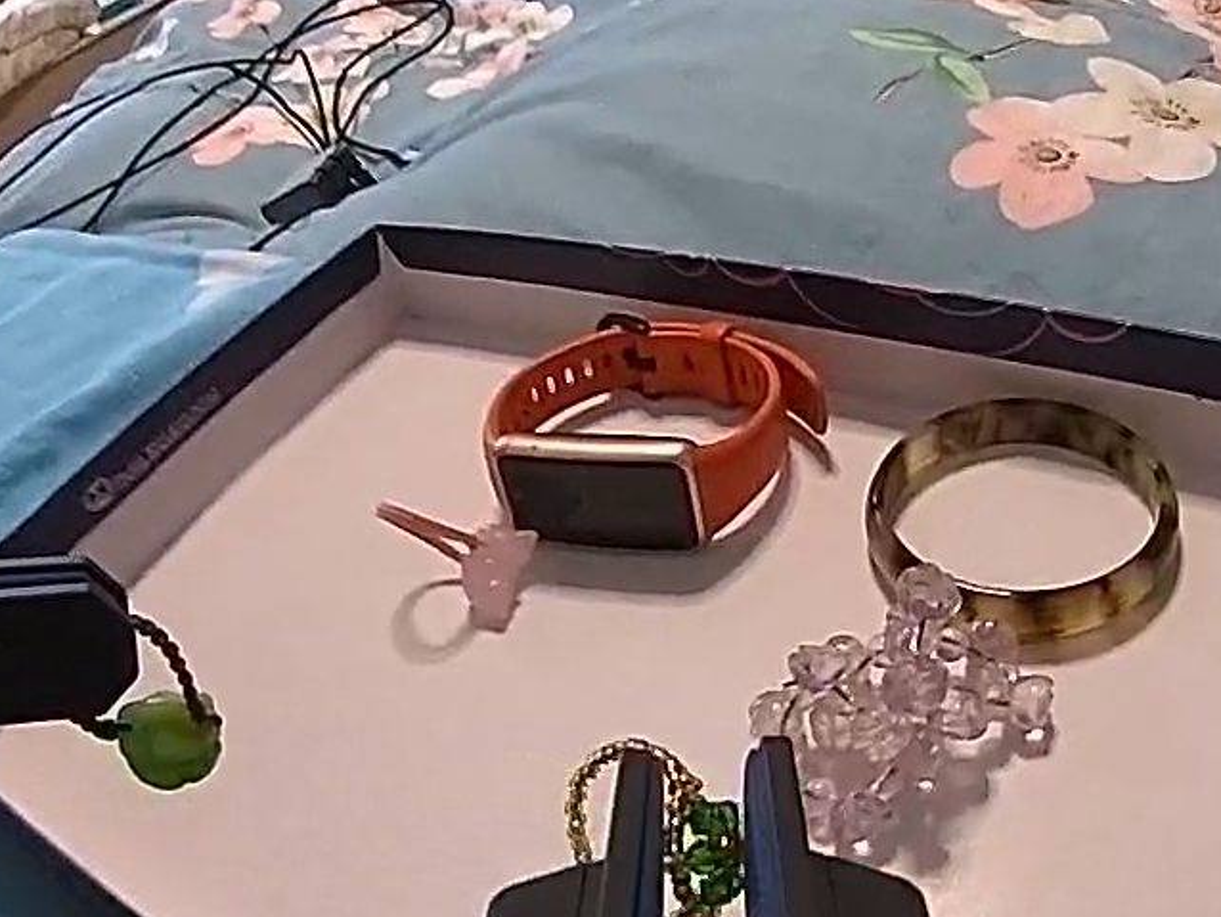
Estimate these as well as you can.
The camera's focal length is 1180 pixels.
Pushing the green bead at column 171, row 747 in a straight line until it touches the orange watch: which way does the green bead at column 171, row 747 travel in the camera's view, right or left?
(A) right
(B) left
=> A
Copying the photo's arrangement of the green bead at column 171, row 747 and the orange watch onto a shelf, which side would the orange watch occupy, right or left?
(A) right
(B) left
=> A
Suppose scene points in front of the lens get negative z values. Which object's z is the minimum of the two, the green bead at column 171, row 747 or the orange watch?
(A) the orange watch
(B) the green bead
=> A
